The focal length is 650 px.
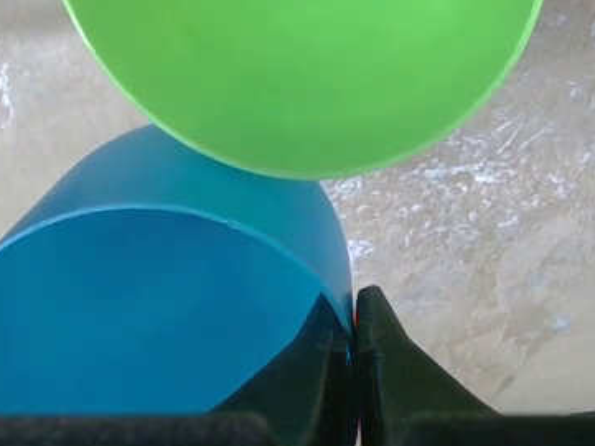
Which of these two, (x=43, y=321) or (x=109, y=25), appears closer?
(x=109, y=25)

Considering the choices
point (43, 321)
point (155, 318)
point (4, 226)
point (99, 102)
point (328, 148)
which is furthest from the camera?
point (4, 226)

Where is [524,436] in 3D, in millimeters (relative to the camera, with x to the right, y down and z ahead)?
(12, 11, 33)

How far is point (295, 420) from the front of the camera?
7.5 centimetres

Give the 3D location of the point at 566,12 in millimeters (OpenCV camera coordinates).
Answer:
(110, -86, 255)

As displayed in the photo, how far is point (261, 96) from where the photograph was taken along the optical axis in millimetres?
146

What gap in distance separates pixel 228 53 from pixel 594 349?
261 millimetres

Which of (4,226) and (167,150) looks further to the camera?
(4,226)

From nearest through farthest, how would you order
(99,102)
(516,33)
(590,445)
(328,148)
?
1. (590,445)
2. (516,33)
3. (328,148)
4. (99,102)

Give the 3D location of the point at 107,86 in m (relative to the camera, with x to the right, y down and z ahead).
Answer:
(-0.082, -0.060, 0.291)

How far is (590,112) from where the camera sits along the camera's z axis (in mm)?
270

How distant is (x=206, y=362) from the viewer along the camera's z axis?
180 mm

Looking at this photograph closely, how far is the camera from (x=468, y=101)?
0.365 feet

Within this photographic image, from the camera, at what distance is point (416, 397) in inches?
3.27

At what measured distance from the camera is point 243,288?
0.19m

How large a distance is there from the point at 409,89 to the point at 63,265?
95mm

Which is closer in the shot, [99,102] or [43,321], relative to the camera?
[43,321]

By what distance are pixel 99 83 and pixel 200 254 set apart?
5.24 inches

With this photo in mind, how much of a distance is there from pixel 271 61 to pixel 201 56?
0.02 metres

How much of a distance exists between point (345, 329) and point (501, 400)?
258 millimetres

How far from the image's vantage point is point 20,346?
0.487 ft

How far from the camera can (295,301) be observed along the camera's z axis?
184 millimetres

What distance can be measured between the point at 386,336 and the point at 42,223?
0.06 meters
